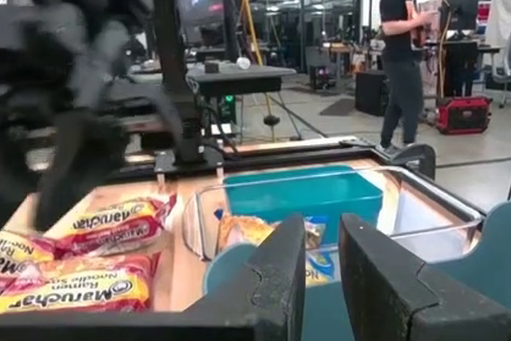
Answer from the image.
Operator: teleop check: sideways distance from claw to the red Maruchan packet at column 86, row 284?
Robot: 7.6 in left.
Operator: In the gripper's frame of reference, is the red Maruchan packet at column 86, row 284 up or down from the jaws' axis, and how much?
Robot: 6.8 in down.
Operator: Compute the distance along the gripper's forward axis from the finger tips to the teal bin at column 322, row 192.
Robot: Roughly 14.2 in.
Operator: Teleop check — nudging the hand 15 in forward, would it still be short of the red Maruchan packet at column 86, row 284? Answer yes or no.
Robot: No.
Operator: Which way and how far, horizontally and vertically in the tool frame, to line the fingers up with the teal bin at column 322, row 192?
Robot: 1.2 in right, 6.3 in down.
